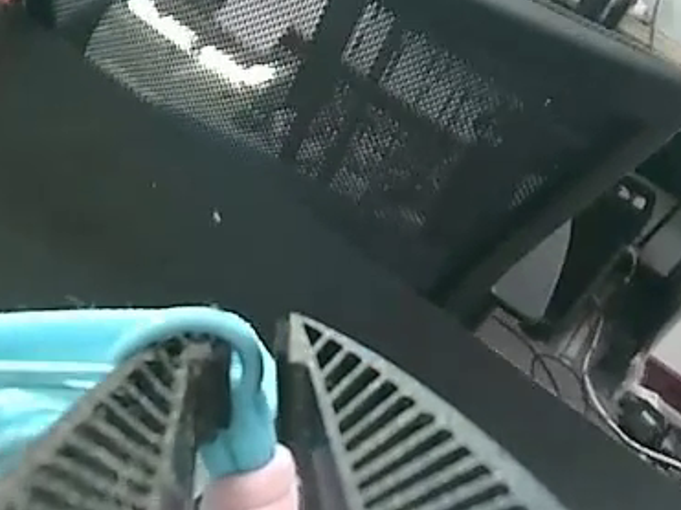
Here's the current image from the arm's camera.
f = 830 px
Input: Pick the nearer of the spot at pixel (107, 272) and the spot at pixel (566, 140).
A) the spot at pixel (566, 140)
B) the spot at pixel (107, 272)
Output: B
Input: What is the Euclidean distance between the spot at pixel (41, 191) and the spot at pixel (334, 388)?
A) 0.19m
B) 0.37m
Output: B
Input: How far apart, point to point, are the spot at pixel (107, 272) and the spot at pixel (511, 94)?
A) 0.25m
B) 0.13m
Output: A
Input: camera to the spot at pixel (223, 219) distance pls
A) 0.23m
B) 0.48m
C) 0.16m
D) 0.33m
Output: B
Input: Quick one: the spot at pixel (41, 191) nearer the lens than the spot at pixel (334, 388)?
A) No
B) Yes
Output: A
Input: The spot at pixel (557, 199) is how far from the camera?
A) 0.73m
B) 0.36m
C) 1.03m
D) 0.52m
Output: D
